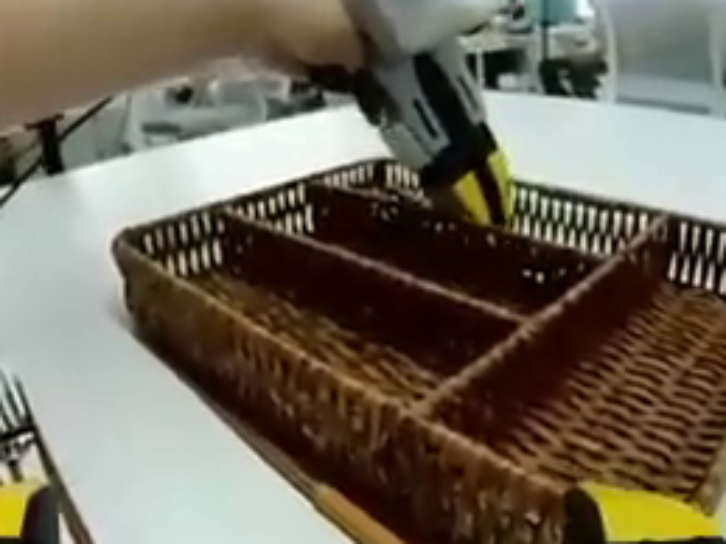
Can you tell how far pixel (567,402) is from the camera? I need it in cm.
I'd estimate 25.1 cm.
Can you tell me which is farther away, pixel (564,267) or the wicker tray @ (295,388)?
That would be pixel (564,267).
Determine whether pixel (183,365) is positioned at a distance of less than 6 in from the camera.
No
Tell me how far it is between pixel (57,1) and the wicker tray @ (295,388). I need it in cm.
My estimate is 24.6 cm.
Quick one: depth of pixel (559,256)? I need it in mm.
Roughly 313 mm.
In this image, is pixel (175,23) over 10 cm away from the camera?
Yes
